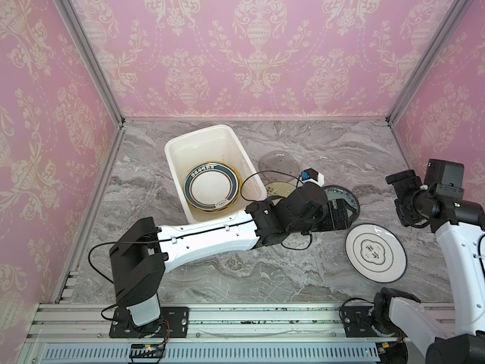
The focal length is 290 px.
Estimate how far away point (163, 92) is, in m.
1.170
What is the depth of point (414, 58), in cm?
104.8
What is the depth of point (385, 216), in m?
0.949
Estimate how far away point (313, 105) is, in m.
1.220
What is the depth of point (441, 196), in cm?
53.4
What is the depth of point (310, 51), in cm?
102.0
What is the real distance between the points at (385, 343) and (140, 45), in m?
1.156
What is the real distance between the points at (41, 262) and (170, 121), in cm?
66.5
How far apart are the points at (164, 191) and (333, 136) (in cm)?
70.3
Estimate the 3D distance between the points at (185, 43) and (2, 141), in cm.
60.0
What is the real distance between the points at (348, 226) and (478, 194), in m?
0.507
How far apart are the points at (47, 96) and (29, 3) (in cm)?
24.2
